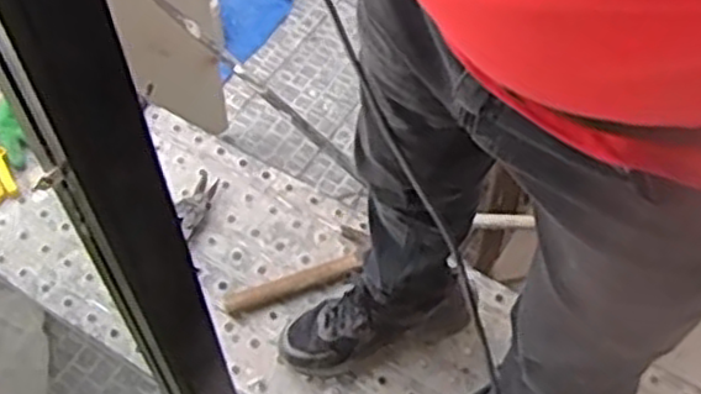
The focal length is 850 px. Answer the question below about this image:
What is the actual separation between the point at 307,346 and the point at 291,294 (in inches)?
4.87

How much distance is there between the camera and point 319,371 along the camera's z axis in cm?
129.1

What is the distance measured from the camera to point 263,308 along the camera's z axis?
1372 millimetres

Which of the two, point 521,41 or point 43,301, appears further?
point 43,301

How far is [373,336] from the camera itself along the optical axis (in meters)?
1.305

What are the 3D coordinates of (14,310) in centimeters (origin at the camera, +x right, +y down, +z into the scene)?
(-89.0, 30.0, 222.4)

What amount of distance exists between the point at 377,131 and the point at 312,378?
0.613 meters

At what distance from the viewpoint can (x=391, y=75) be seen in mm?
697

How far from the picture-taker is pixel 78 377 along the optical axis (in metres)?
2.216

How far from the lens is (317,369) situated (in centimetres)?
129.1

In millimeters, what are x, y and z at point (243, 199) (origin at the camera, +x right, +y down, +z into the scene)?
(-188, 4, 1488)

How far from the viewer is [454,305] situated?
51.80 inches

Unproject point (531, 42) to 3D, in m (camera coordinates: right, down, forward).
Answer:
(0.076, -0.065, 0.356)

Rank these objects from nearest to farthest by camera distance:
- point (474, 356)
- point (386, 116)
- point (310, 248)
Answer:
point (386, 116) → point (474, 356) → point (310, 248)

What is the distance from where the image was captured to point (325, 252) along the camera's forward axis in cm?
142.5

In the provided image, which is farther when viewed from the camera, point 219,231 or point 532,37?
point 219,231

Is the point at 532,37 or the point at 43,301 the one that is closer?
the point at 532,37

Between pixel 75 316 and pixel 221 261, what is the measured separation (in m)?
0.251

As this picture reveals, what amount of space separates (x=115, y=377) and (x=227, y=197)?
3.157ft

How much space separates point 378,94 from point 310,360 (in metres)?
0.630

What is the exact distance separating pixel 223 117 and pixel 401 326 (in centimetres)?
165.6

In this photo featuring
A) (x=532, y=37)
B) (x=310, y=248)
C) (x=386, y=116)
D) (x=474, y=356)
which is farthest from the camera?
(x=310, y=248)

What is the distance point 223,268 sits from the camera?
141.7 cm
